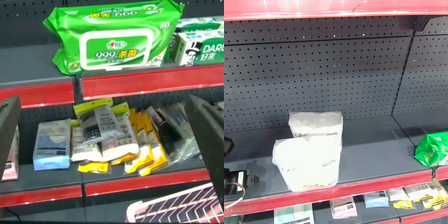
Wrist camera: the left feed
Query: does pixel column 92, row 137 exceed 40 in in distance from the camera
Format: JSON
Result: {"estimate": false}
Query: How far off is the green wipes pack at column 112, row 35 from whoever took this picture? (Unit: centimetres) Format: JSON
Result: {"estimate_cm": 34.0}
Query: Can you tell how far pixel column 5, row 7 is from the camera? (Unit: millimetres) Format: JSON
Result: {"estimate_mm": 524}
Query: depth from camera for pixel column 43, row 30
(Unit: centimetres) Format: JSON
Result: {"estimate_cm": 51.6}
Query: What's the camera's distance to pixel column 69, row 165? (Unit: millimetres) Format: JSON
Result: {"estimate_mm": 748}
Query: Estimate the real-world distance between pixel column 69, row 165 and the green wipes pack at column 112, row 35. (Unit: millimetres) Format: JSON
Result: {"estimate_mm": 537}
